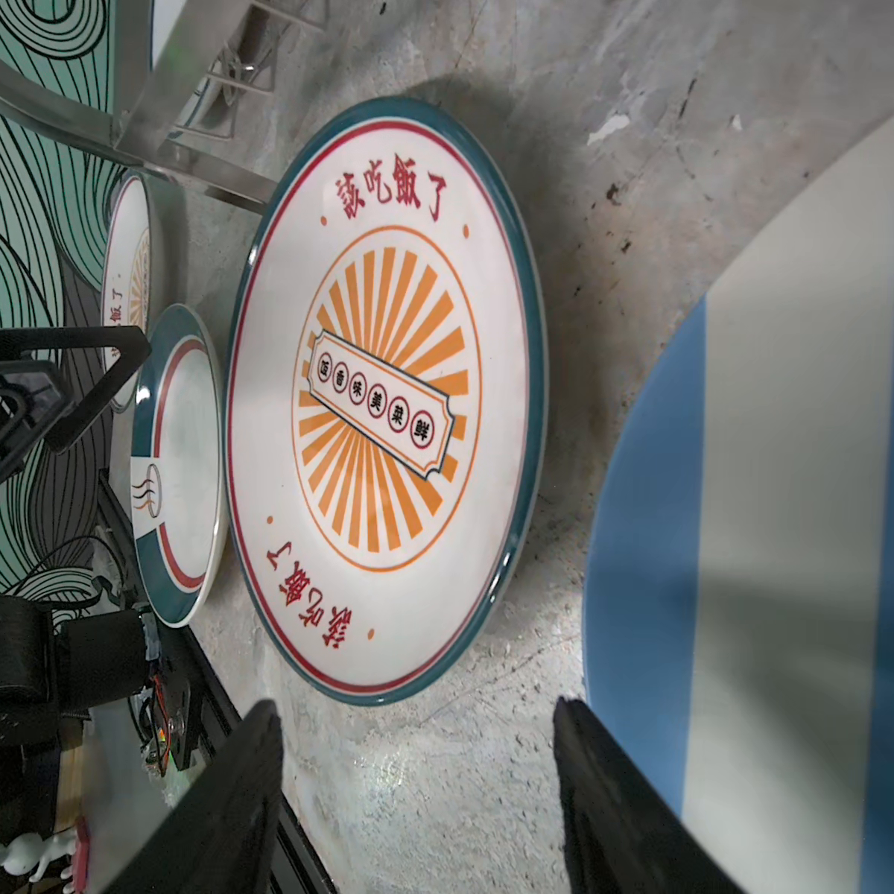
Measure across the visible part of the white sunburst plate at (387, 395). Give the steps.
True size: about 18.1 cm
Edge pixels: (379, 703), (393, 100)
Size in the image = sqrt((393 - 379)^2 + (703 - 100)^2) = 603 px
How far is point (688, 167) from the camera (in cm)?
11.6
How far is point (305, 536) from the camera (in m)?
0.237
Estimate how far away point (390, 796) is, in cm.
19.5
